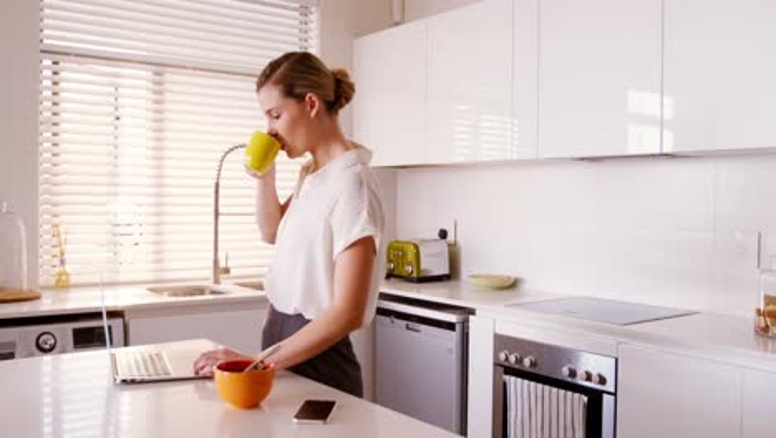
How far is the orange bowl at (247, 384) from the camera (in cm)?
130.3
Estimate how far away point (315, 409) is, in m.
1.281
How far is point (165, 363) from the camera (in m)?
1.646
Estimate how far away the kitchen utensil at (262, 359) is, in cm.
144.2
